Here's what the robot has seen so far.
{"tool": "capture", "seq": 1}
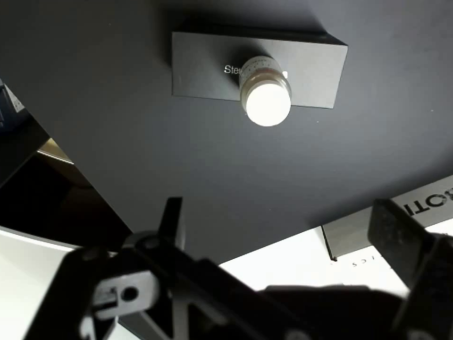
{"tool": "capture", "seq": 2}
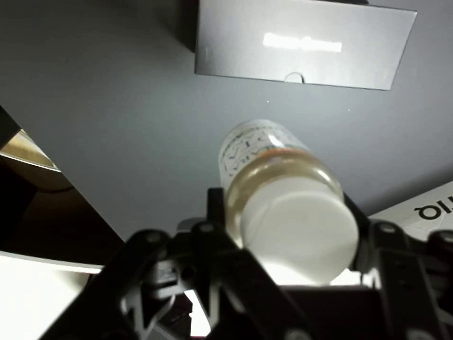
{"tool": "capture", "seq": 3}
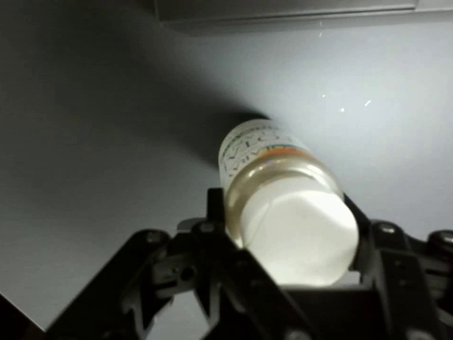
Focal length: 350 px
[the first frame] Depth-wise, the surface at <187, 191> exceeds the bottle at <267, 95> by 31cm.
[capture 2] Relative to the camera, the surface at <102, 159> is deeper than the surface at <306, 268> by 35cm.
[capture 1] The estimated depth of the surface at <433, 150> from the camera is 57cm.
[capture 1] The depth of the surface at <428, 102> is 53cm.
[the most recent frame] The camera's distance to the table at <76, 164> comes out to 24cm.
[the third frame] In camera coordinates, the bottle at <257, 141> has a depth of 17cm.
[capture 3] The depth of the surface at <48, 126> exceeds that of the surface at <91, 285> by 14cm.
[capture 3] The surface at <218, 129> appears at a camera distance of 24cm.
